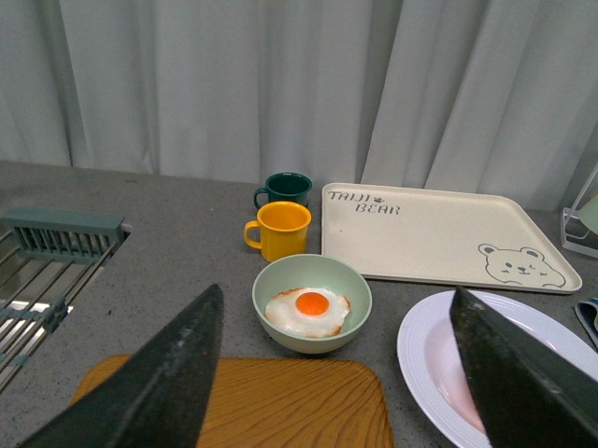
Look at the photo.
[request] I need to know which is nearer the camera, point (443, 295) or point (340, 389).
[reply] point (340, 389)
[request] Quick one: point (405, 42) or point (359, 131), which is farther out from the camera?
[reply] point (359, 131)
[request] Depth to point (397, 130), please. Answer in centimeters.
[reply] 66.8 centimeters
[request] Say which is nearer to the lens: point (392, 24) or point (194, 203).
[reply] point (392, 24)
